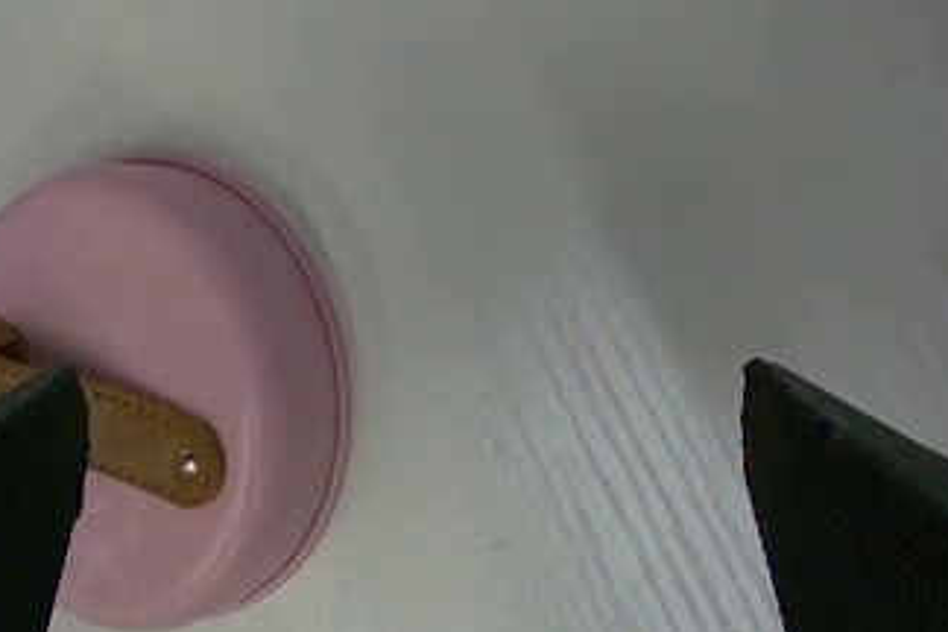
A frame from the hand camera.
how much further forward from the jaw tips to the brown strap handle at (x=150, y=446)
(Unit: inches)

1.5 inches.

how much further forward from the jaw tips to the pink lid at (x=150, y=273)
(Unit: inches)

2.6 inches.

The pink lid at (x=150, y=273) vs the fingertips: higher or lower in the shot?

Higher.

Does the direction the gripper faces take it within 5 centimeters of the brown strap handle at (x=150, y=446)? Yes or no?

No.

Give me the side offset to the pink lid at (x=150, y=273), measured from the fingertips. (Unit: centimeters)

5.3 centimeters left.

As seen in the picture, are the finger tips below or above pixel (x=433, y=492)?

Above.

